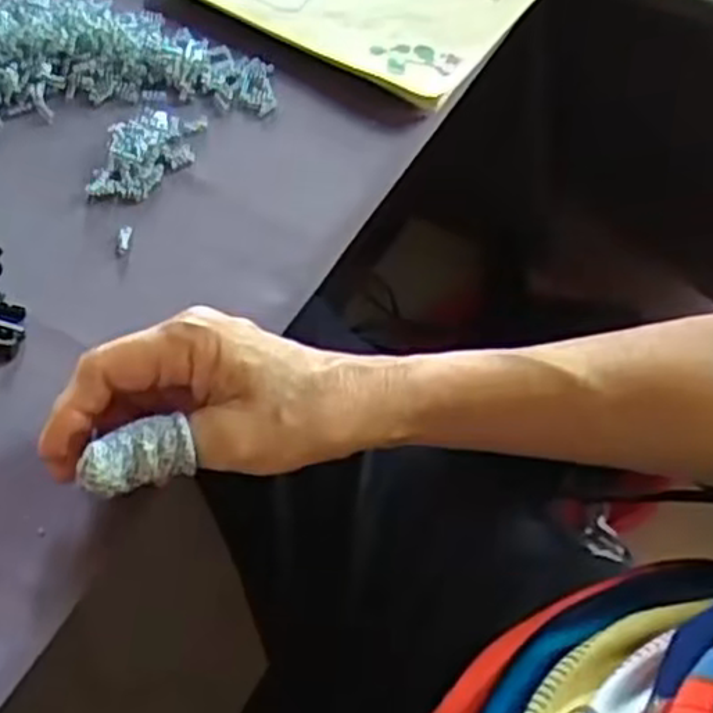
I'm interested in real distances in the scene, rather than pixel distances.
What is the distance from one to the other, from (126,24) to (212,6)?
0.05 metres

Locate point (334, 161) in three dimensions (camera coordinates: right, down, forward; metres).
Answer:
(-0.012, -0.106, 0.501)

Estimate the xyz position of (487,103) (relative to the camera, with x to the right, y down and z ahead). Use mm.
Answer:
(96, -186, 687)

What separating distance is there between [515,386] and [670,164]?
0.46 meters

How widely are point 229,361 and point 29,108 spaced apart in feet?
0.81

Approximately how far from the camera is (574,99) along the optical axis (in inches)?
27.44

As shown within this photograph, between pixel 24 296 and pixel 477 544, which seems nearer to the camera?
pixel 24 296

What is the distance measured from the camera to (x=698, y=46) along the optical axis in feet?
2.21

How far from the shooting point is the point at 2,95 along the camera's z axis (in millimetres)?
492

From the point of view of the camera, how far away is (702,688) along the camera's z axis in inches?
11.22

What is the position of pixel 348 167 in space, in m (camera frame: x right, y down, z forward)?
(-0.004, -0.102, 0.501)

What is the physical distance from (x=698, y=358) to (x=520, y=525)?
16.1cm

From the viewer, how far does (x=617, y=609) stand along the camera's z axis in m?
0.40

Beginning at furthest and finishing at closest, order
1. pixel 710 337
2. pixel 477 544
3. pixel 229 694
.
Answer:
pixel 229 694, pixel 477 544, pixel 710 337

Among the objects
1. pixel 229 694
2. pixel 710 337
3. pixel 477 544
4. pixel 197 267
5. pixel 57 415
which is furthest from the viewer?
pixel 229 694

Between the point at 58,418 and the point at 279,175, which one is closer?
the point at 58,418

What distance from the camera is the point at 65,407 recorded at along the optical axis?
1.124ft

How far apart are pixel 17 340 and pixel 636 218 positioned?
576 millimetres

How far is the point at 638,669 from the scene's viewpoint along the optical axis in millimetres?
349

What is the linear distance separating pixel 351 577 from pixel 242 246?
0.19 metres

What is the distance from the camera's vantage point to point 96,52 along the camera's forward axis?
1.664 feet

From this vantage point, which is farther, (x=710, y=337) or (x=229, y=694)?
(x=229, y=694)

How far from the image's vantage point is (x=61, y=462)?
0.35 meters
